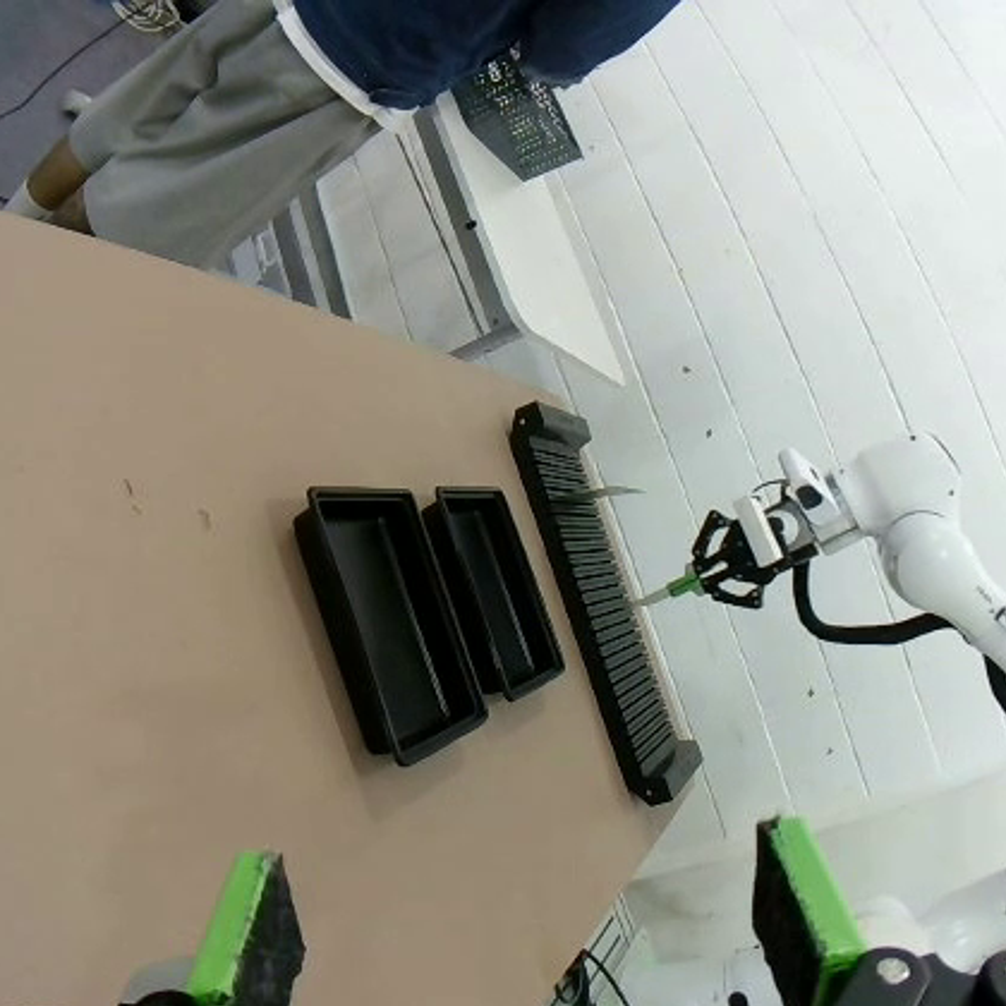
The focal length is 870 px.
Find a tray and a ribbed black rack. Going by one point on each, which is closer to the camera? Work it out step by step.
Tray: pixel (384, 604), depth ≈ 62.7 cm
Ribbed black rack: pixel (547, 437), depth ≈ 101.8 cm
Depths: 62.7 < 101.8
Answer: tray
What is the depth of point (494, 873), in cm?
63.9
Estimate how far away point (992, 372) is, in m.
1.865
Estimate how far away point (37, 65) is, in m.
1.510
